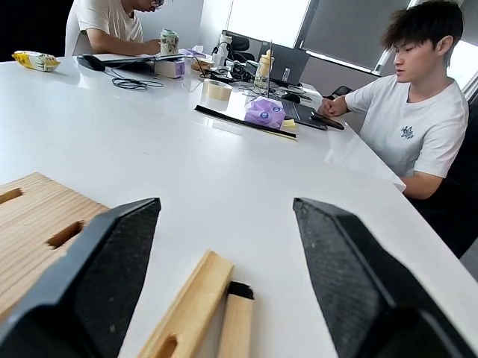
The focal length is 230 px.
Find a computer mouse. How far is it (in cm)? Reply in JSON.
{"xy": [92, 63], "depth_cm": 65.4}
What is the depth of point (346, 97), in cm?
100.3
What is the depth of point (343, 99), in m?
1.004
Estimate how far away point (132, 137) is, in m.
0.400
